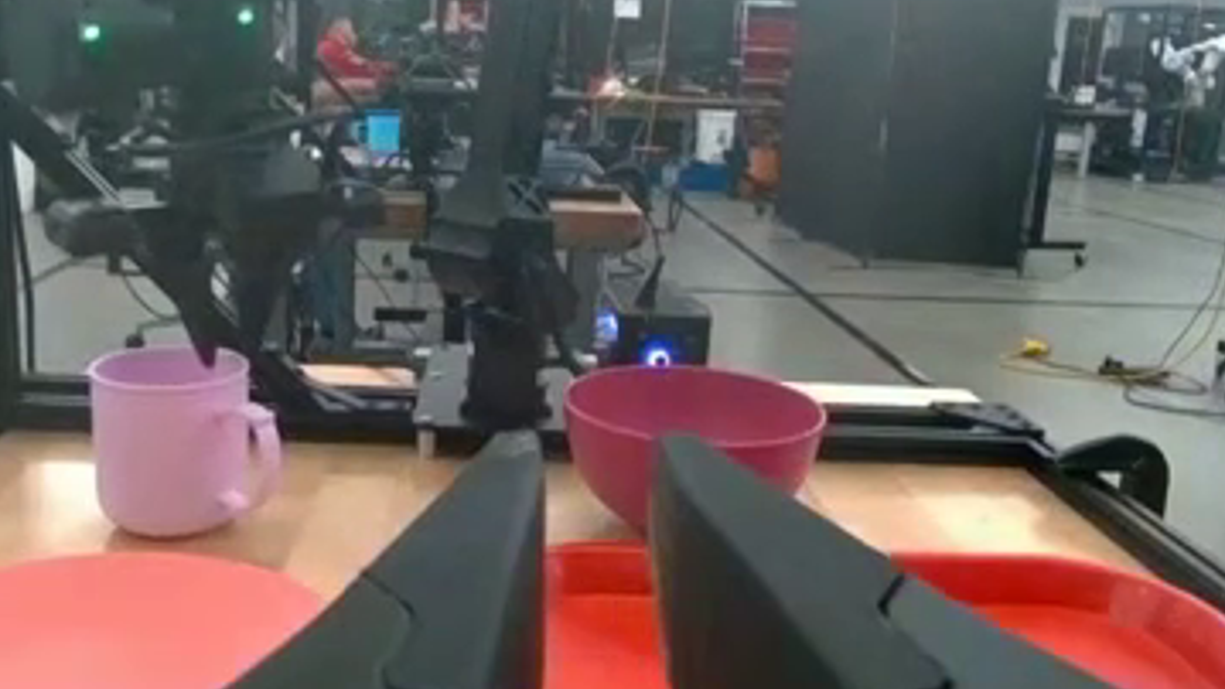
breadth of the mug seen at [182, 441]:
4.1 inches
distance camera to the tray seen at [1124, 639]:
21.2 inches
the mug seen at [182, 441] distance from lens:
24.3 inches
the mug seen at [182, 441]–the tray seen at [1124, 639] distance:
19.8 inches
